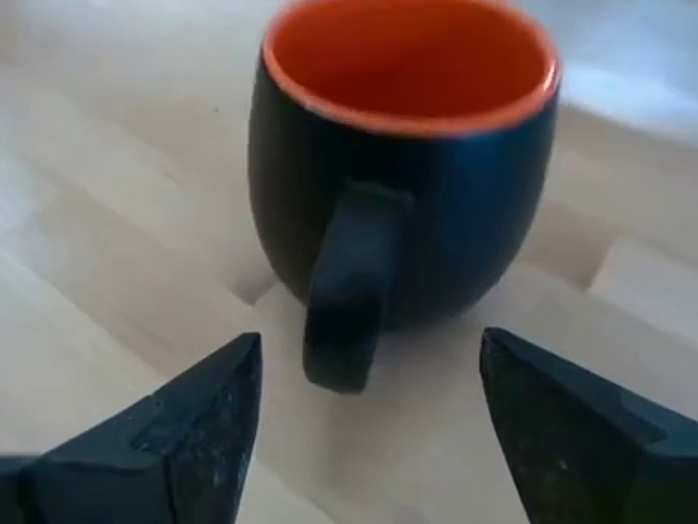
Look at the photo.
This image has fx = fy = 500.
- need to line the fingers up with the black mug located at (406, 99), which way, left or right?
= right
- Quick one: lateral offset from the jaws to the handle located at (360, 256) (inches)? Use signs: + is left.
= +0.1
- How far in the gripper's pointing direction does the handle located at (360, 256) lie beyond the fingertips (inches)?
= 0.8
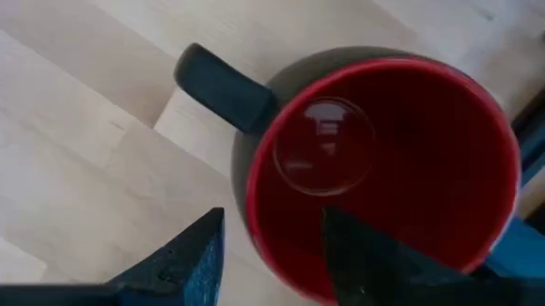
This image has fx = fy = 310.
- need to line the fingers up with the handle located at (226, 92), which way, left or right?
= left
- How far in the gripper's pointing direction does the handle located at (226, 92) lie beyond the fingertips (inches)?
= 0.4
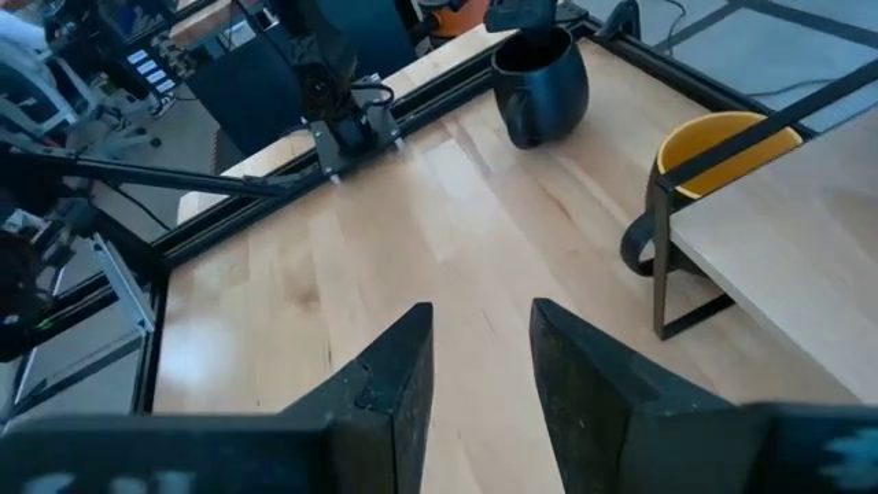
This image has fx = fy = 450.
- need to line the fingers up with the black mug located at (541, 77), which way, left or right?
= right
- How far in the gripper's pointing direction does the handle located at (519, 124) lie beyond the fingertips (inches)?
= 16.5
